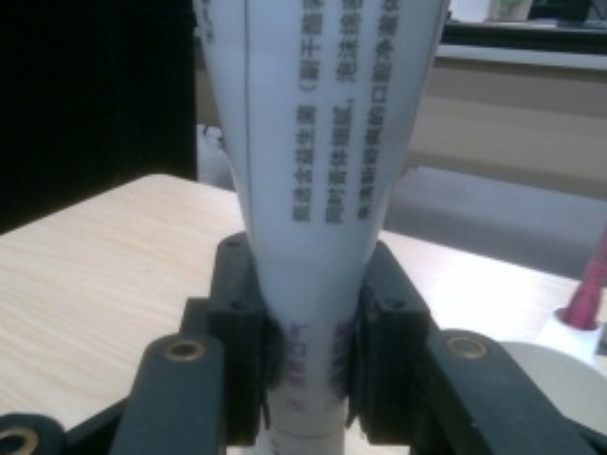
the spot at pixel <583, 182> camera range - 142.7cm.
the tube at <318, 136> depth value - 5.7cm.
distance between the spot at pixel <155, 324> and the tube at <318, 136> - 35.7cm.
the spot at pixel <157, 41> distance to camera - 133.7cm.
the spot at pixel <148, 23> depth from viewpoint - 132.4cm.
